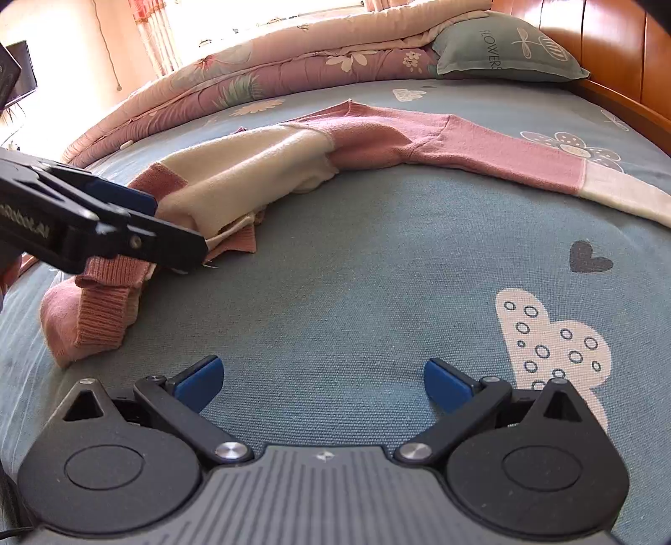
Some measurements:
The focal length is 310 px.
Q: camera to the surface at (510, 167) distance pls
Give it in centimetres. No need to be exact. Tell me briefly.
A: Looking through the camera, the surface at (510, 167) is about 25 cm away.
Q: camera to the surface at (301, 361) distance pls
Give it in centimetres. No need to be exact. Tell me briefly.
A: Looking through the camera, the surface at (301, 361) is about 17 cm away.
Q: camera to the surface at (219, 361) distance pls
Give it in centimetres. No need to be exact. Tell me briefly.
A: Looking through the camera, the surface at (219, 361) is about 13 cm away.
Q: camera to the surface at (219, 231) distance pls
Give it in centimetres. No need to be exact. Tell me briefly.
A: Looking through the camera, the surface at (219, 231) is about 23 cm away.
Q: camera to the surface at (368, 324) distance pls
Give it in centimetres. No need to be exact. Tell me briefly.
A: Looking through the camera, the surface at (368, 324) is about 18 cm away.
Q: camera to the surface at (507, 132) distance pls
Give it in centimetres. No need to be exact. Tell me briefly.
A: Looking through the camera, the surface at (507, 132) is about 34 cm away.
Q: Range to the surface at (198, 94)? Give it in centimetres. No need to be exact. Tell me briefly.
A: Relative to the camera, the surface at (198, 94) sits at a depth of 82 cm.
